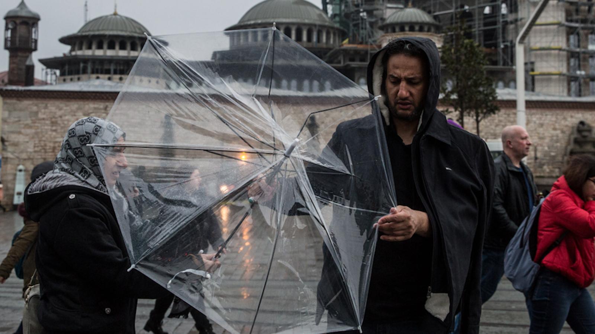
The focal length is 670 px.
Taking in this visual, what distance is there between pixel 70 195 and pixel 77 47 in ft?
209

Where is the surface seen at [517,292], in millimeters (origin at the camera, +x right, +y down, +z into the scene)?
(2733, 1567, 8312)

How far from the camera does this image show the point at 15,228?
19766mm

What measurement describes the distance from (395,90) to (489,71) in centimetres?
4986

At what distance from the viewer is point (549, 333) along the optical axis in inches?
162

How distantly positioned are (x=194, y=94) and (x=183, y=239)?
56 cm

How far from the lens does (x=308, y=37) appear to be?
193ft

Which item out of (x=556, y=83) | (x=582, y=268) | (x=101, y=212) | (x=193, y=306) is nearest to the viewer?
(x=193, y=306)

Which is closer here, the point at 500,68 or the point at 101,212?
the point at 101,212

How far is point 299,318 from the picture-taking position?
2.36 metres

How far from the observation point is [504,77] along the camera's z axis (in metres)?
50.7

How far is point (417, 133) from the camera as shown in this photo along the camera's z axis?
2.66 meters

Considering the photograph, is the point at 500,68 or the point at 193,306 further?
the point at 500,68

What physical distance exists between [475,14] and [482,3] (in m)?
2.30

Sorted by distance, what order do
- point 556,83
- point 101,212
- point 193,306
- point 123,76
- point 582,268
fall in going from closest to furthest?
1. point 193,306
2. point 101,212
3. point 582,268
4. point 556,83
5. point 123,76

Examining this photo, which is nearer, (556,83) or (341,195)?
(341,195)

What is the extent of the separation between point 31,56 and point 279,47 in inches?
2498

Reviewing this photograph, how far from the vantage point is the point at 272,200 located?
7.93ft

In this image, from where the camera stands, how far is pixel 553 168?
36.9 metres

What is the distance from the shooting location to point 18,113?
34781 millimetres

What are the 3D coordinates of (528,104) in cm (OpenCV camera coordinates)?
(1274, -347, 3675)

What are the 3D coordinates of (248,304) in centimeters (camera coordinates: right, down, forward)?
(-17, 48, 231)

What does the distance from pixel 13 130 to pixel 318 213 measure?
3547 centimetres
